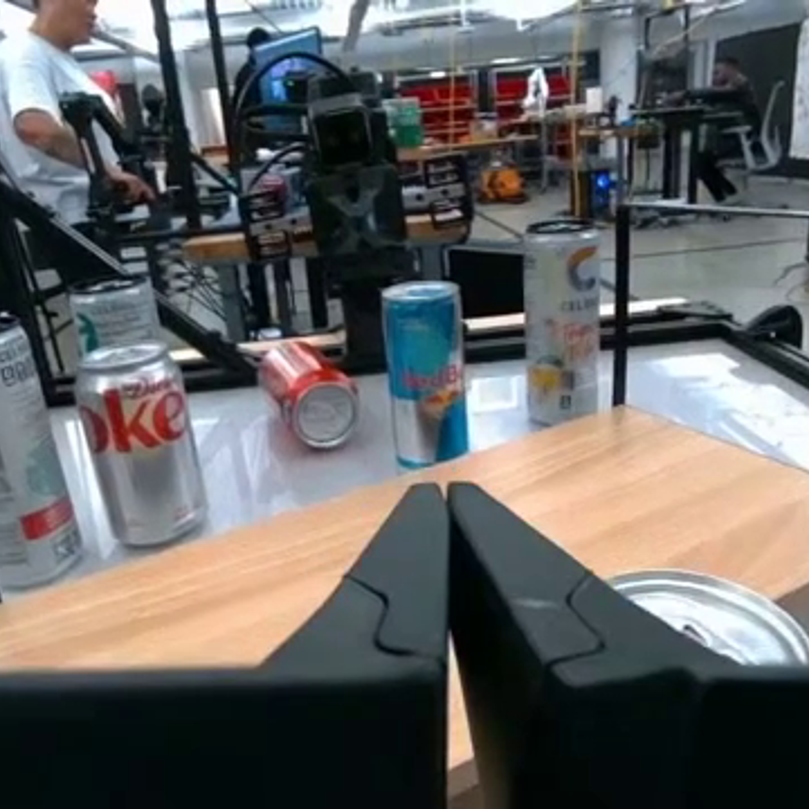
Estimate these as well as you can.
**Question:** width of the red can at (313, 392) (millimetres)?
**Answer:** 56 millimeters

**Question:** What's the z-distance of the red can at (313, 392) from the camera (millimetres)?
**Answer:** 565 millimeters

